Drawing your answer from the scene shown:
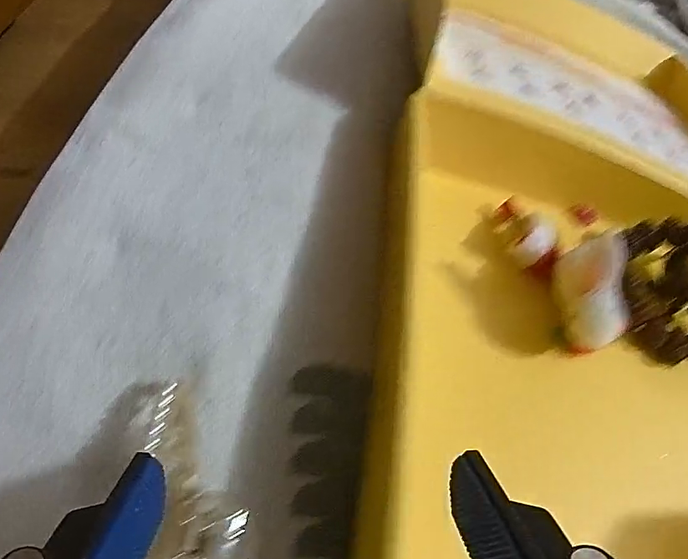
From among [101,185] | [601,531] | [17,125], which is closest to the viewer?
[601,531]

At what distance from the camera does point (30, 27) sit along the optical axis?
97.6cm

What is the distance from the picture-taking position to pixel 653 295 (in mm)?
304

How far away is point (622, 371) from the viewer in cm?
26.0

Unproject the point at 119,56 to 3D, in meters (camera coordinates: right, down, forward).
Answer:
(-0.473, -0.498, 0.977)

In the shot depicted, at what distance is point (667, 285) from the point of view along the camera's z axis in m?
0.300

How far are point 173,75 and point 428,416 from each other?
0.274 m

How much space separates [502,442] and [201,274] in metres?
0.159

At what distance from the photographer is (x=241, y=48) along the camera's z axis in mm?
345

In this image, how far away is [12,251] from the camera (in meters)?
0.242

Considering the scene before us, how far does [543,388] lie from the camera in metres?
0.243

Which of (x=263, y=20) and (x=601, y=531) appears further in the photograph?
(x=263, y=20)

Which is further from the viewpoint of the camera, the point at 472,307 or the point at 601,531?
the point at 472,307

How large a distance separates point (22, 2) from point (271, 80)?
0.948 m

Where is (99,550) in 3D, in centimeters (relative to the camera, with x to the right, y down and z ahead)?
(-4.1, 4.5, 7.1)

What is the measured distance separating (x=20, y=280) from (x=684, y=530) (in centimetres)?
37.6

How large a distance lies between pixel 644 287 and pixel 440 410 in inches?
7.40

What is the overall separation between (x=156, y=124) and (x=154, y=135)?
0.011m

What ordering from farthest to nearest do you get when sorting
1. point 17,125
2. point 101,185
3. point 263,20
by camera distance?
point 17,125
point 263,20
point 101,185

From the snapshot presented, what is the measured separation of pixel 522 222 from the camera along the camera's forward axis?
11.10 inches

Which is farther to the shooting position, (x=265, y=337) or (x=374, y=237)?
(x=374, y=237)

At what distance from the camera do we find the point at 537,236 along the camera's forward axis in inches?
10.58

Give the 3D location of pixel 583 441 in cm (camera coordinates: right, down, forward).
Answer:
(12.1, 7.8, 23.0)
